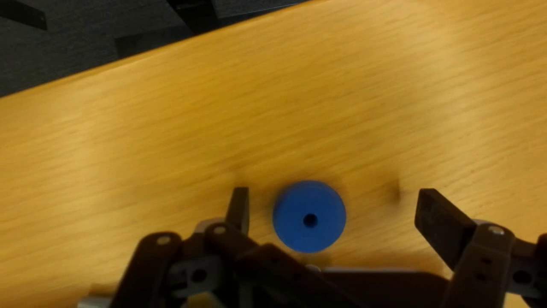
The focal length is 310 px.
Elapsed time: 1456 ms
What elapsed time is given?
1456 ms
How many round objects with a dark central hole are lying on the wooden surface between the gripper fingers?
One
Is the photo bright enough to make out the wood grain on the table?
Yes, it is
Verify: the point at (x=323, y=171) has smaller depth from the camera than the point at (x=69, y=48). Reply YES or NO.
YES.
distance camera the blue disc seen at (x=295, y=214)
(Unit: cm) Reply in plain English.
Maybe 16.1 centimetres.
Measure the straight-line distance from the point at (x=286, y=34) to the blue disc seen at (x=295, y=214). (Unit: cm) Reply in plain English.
The distance is about 8.9 centimetres.
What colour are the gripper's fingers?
Black
